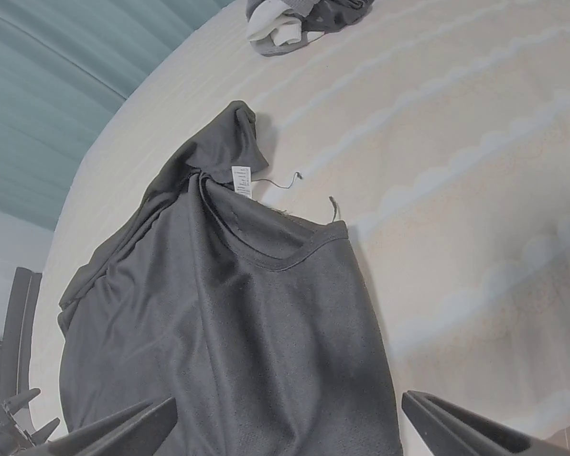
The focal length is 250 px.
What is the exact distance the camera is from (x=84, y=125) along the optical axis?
4.584 ft

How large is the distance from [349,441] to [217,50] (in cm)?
73.1

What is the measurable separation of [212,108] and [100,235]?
1.143 ft

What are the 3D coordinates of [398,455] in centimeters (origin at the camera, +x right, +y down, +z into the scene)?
(6.2, 11.7, 8.9)

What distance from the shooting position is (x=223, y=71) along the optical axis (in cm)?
43.7

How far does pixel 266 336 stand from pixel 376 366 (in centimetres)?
7.5

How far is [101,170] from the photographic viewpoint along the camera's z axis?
2.294ft

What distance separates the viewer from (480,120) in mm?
150

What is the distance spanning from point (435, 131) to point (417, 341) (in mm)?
148

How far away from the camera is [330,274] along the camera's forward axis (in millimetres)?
152

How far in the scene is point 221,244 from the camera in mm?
212

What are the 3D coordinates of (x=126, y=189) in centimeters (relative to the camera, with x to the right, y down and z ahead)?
(-31.5, -8.7, 45.1)

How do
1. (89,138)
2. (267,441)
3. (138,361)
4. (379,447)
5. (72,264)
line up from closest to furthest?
(379,447), (267,441), (138,361), (72,264), (89,138)

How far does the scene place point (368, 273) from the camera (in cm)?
14.8

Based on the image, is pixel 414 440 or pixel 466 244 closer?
pixel 414 440

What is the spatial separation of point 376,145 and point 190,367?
0.775 feet

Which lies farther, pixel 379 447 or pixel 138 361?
pixel 138 361

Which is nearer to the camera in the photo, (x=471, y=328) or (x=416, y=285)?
(x=471, y=328)

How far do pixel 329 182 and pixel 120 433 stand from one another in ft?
0.629

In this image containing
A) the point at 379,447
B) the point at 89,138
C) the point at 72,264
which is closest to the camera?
the point at 379,447

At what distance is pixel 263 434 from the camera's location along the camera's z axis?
0.123 meters

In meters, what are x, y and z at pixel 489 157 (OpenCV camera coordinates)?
(0.134, -0.053, 0.137)

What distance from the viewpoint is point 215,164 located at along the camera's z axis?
23.4cm
